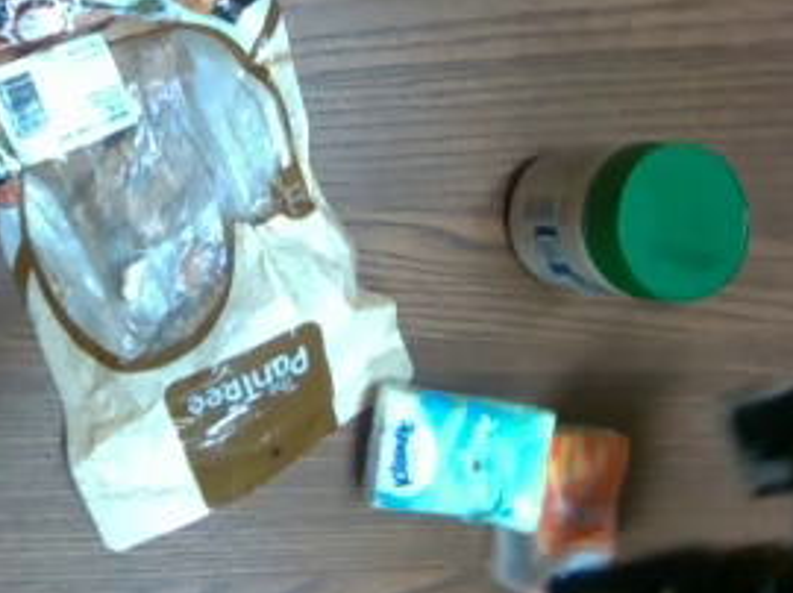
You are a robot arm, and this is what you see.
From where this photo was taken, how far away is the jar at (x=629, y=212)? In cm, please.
37.4
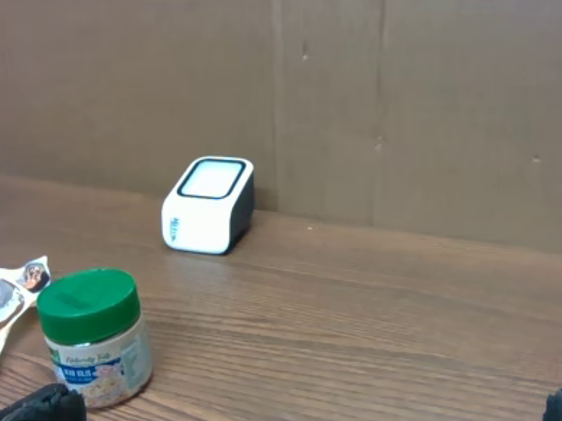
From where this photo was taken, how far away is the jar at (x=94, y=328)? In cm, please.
31.0
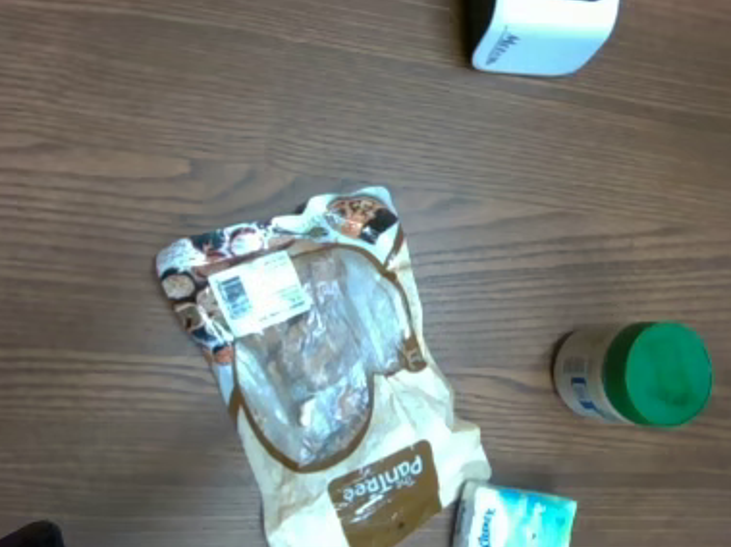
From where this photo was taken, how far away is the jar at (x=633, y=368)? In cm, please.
37.4
